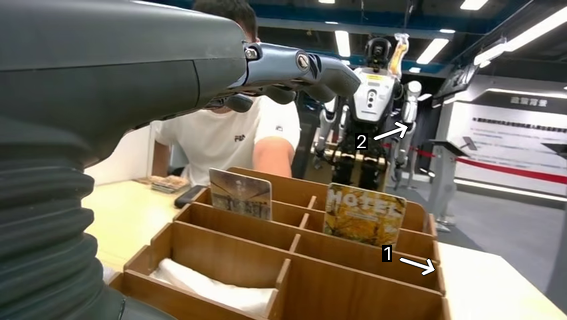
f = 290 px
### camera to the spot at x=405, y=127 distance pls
about 2.02 meters

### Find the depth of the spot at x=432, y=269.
about 0.20 meters

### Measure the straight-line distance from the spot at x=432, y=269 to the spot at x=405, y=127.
about 1.99 meters

